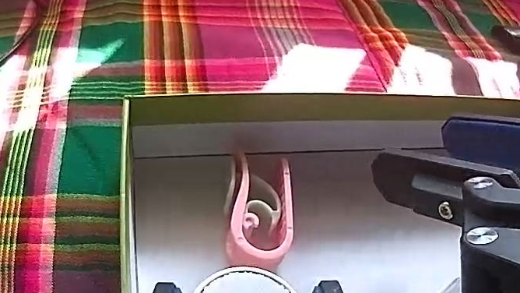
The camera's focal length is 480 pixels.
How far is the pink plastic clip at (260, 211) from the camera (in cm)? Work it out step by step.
Actual span ≈ 2.3 cm
Edges: (228, 209), (291, 214)
Span in pixels = √((291 − 228)² + (214 − 209)²) = 63 px
Depth = focal length × actual span ÷ span in pixels = 480 × 2.3 ÷ 63 = 17.5 cm
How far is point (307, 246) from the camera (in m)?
0.181
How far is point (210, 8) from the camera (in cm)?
27.5
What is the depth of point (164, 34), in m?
0.247
